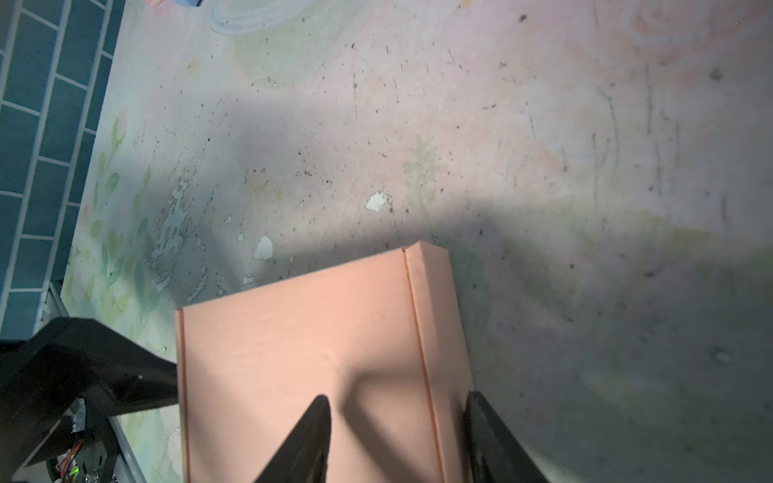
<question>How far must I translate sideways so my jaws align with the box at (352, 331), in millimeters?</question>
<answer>left 14 millimeters</answer>
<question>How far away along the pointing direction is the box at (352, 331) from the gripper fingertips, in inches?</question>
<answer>approx. 0.7 inches</answer>
